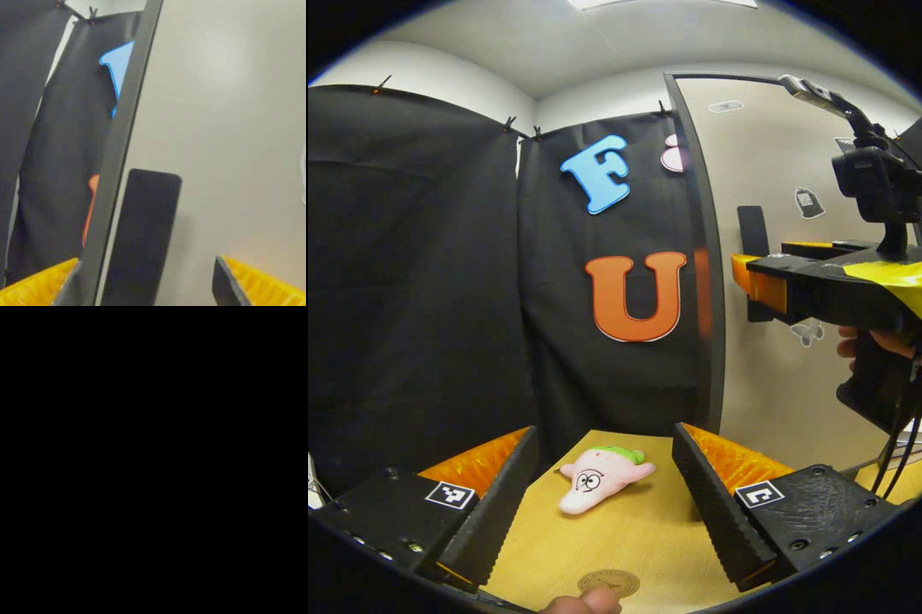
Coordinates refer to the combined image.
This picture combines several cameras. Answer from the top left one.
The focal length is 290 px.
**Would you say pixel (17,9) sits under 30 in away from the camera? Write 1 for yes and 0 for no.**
1

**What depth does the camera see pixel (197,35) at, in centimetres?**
19.0 cm

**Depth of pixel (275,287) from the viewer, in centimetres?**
9.7 cm

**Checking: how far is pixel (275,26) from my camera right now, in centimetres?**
17.0 cm

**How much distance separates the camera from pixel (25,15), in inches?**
21.8 in

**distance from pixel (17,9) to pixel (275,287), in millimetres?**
726 mm

